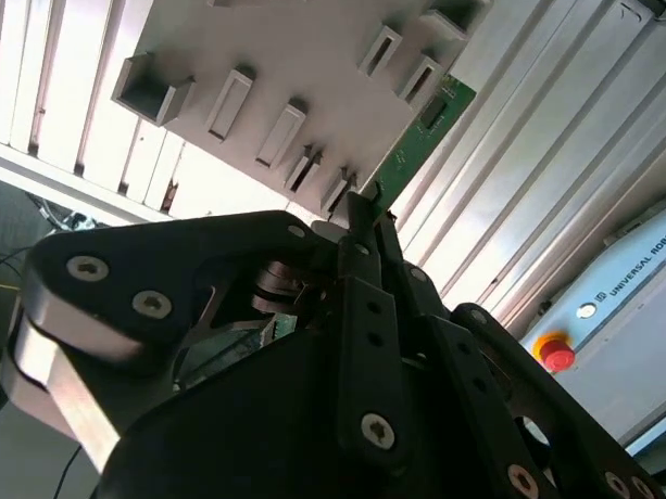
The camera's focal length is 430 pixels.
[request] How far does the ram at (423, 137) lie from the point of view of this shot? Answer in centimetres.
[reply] 16.2 centimetres from the camera.
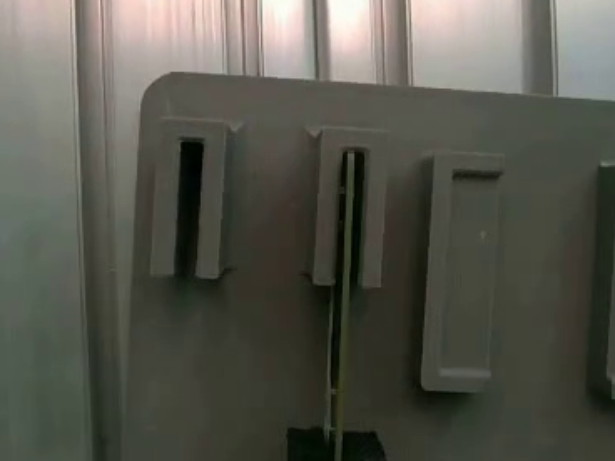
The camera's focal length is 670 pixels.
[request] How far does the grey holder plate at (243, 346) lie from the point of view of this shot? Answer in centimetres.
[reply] 16.7 centimetres from the camera.
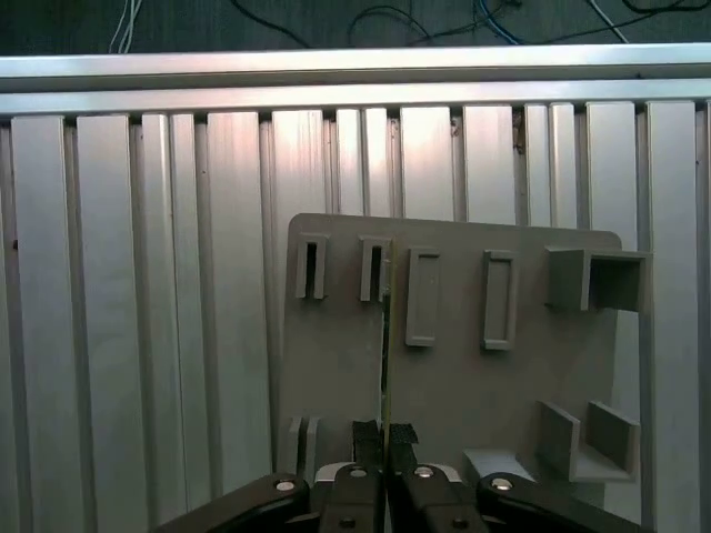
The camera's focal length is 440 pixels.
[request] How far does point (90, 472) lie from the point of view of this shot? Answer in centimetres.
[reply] 27.4 centimetres from the camera.
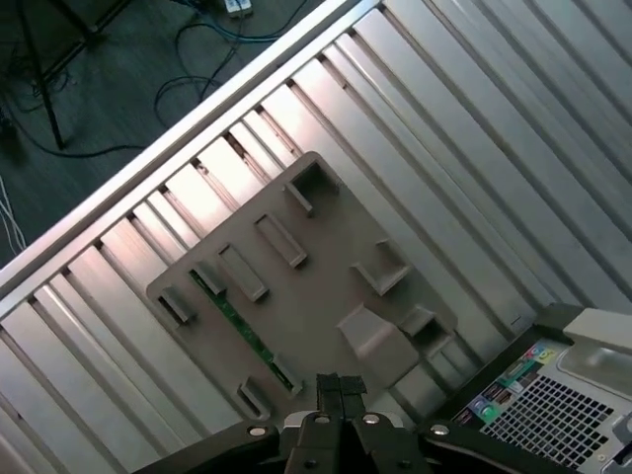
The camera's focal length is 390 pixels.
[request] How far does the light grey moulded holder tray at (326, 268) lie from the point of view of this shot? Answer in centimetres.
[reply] 36.4 centimetres from the camera.
